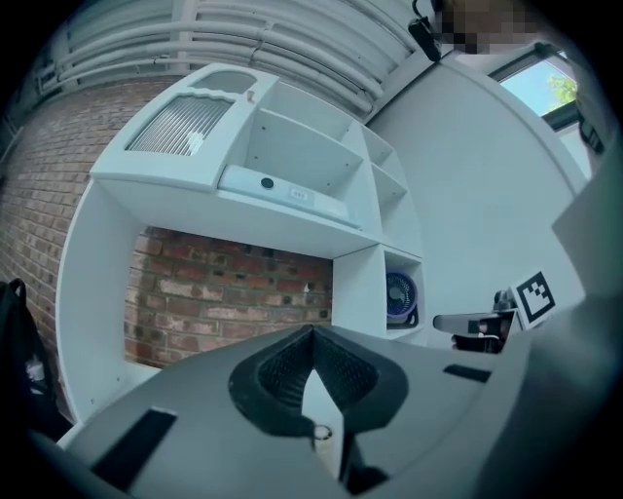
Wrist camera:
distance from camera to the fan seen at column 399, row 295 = 424 mm
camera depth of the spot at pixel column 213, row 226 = 346 mm
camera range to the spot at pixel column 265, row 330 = 495 mm
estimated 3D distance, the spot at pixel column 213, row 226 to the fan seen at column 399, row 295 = 589 mm
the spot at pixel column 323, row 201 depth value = 332 mm
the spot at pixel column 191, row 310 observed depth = 393 mm
